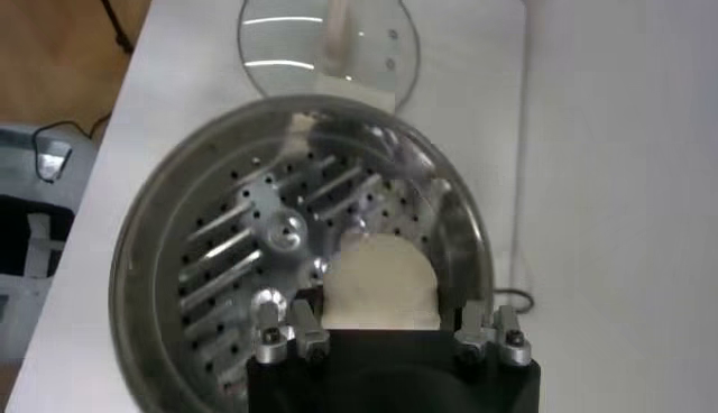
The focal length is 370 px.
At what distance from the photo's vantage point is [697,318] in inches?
12.28

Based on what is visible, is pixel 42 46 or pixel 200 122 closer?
pixel 200 122

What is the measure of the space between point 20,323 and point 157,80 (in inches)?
29.48

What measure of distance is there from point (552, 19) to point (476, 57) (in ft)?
0.463

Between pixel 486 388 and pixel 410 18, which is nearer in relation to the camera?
pixel 486 388

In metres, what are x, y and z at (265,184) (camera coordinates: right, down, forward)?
(-0.095, -0.026, 0.362)

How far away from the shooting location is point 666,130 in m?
0.376

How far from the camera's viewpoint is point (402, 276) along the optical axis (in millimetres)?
226

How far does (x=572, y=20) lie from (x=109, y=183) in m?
0.702

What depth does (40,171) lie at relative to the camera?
0.955 meters

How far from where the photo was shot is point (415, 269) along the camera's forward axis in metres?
0.229

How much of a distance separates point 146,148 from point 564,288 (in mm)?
573

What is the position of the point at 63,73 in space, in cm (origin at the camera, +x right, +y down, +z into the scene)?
(-99.6, -45.6, 122.5)

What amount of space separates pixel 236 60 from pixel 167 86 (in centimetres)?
10.3

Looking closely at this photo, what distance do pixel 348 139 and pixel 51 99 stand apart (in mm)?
1332

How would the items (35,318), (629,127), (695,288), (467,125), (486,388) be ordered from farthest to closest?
(35,318) > (467,125) > (629,127) > (695,288) > (486,388)

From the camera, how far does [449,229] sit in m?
0.347

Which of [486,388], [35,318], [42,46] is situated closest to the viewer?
[486,388]

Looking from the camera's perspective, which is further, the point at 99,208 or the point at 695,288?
the point at 99,208

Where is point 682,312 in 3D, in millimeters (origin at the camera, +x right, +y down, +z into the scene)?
(280, 89, 323)

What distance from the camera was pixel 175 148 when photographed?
0.282m

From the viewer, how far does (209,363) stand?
32.3cm

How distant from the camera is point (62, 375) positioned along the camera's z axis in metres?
0.422
